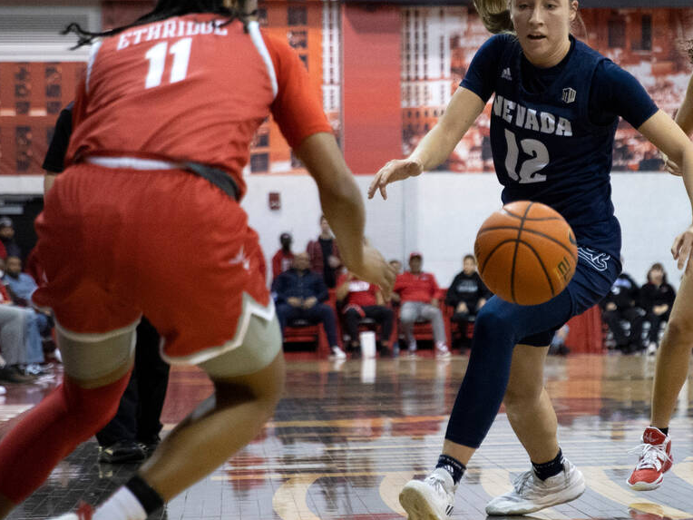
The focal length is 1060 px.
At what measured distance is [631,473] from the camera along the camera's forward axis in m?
4.35

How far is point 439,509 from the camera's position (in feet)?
9.95

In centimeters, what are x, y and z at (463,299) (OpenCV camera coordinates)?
(171, 57, 1544)

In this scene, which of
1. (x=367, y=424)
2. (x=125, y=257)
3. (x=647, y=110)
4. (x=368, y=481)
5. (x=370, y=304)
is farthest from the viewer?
(x=370, y=304)

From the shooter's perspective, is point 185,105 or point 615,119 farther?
point 615,119

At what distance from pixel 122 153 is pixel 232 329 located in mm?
453

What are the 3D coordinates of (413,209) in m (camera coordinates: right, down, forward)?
(1.11, -0.85, 17.69)

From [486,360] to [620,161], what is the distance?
15209mm

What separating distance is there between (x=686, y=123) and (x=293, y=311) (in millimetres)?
10831

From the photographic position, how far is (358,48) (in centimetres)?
1779

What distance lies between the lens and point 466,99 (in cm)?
370

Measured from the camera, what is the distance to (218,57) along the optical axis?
2.45 meters

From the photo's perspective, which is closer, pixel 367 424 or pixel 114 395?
pixel 114 395

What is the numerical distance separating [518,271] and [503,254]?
0.23ft

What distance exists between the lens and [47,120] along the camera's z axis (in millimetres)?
17786

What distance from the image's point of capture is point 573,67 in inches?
138

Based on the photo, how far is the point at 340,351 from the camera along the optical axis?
574 inches

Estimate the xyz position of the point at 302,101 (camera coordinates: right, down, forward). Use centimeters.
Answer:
(-11, -38, 258)

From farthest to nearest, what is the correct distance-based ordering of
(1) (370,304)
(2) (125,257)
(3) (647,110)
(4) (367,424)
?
(1) (370,304), (4) (367,424), (3) (647,110), (2) (125,257)

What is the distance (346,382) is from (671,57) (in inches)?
430

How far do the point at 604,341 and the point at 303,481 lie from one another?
12.2m

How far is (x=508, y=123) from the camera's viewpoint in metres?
3.65

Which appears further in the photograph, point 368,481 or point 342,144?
point 342,144
